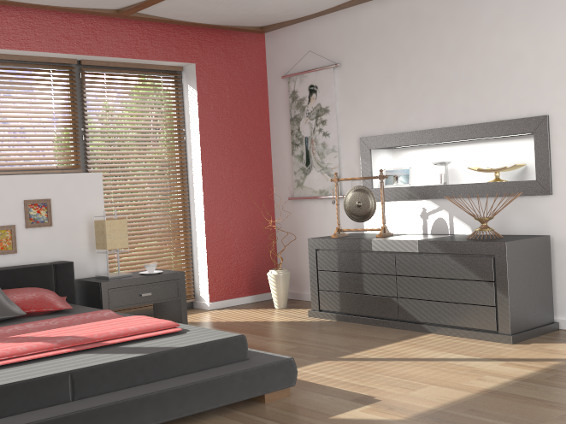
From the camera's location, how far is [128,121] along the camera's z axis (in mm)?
6164

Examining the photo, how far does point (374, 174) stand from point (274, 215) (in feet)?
4.07

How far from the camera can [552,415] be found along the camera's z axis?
3204mm

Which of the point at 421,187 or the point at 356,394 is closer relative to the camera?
the point at 356,394

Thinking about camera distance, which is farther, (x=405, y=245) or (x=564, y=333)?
(x=405, y=245)

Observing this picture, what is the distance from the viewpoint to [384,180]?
606cm

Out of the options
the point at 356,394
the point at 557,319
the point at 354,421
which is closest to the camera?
the point at 354,421

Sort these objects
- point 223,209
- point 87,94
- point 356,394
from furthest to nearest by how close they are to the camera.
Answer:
1. point 223,209
2. point 87,94
3. point 356,394

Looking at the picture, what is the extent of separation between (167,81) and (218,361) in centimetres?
348

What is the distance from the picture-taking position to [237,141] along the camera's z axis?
668 cm

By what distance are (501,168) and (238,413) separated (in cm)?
279

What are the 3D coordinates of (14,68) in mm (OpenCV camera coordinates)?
(-1992, -1061, 5513)

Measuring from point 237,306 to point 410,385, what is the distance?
2.99 meters

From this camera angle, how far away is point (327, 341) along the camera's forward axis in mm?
4906

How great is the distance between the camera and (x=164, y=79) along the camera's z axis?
20.9ft

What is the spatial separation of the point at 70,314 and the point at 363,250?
210cm

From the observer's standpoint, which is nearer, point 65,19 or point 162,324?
point 162,324

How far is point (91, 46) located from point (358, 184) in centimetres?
236

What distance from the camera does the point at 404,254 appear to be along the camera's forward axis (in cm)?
515

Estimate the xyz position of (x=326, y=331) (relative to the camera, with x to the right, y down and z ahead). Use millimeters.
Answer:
(296, 822, 5256)

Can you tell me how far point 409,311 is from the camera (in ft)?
16.9

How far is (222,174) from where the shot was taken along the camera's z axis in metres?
6.57

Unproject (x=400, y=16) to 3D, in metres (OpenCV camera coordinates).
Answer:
(0.88, -1.47, 5.76)
